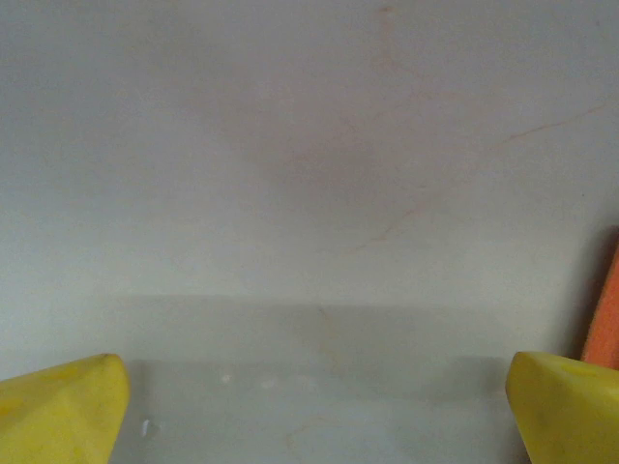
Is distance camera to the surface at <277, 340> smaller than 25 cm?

Yes

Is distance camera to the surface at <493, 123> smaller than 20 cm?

Yes

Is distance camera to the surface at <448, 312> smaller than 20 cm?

Yes

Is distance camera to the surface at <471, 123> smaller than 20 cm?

Yes

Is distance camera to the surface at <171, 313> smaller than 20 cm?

Yes

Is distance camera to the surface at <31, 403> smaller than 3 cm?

No

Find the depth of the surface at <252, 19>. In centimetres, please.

9.5 cm

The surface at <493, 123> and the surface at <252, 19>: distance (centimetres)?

6.6 cm

